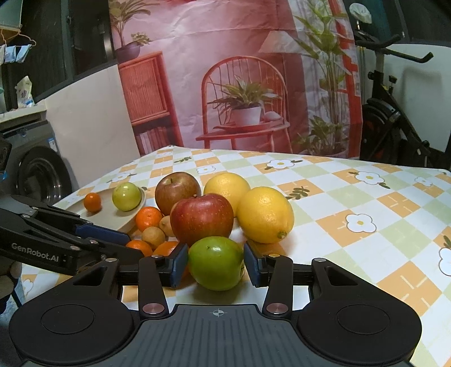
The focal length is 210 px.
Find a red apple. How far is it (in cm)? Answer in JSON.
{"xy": [207, 216], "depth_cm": 18.7}
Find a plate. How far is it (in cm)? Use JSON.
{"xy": [110, 217], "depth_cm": 31.6}
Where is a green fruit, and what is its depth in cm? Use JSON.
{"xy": [215, 259], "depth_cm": 13.4}
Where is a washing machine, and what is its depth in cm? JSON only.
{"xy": [36, 172], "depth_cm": 91.6}
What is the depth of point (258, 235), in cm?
19.4
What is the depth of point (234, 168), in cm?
42.0
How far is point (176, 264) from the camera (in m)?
0.11
